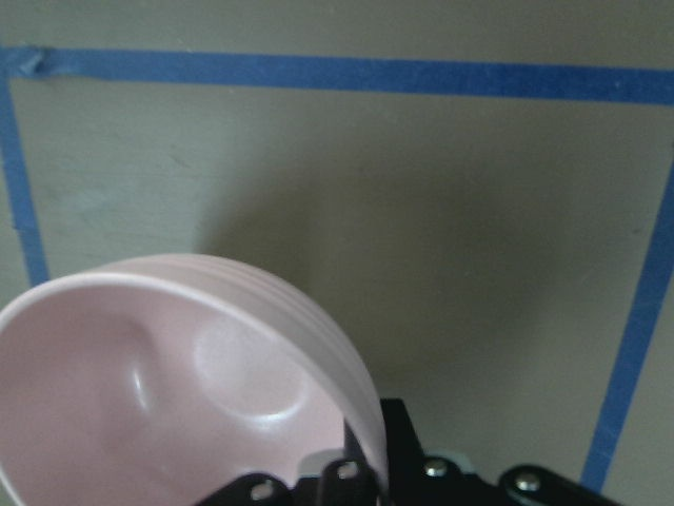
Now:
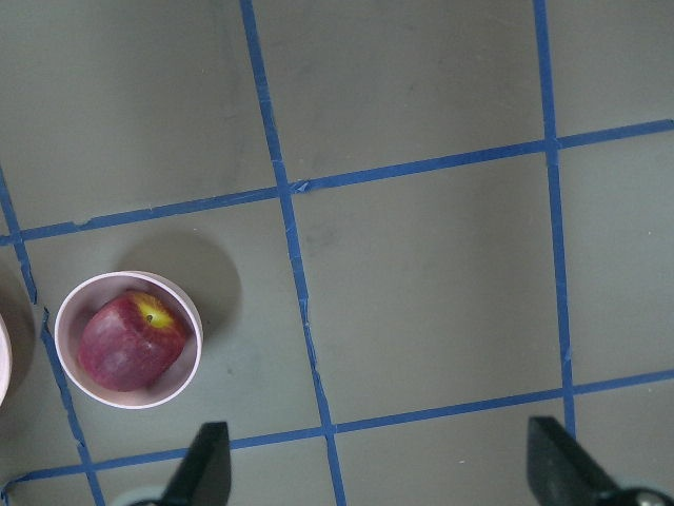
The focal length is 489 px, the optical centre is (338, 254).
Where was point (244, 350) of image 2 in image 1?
out of view
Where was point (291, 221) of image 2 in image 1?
[12, 145]
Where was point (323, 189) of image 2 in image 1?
[83, 82]
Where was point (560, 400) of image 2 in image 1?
out of view
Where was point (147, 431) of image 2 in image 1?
out of view
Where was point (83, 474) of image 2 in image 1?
out of view
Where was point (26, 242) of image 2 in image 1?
out of view
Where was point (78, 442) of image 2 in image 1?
out of view
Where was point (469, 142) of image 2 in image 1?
[475, 34]
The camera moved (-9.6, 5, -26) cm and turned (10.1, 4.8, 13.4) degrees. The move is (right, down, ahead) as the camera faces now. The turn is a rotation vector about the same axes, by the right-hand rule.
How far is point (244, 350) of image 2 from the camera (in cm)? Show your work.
In image 1: out of view, so can't triangulate
Depth by eye ≈ 45.8 cm
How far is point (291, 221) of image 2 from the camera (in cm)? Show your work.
In image 1: (12, 145)
Lens distortion: small
With the camera's turn undone = (12, 145) rotated by (-10.1, -4.8, -13.4) degrees = (-54, 315)
Disparity in x = -54 - 291 = -345 px
Pixels from centre = -54 - 338 = -392 px
Depth = (focal length * move right - pixels from centre * move ahead) / disparity = (489 * (-9.6) - (-392) * (-26)) / (-345) = (-4694.4 - 10192) / (-345) = -14886.4 / (-345) = 43.1 cm
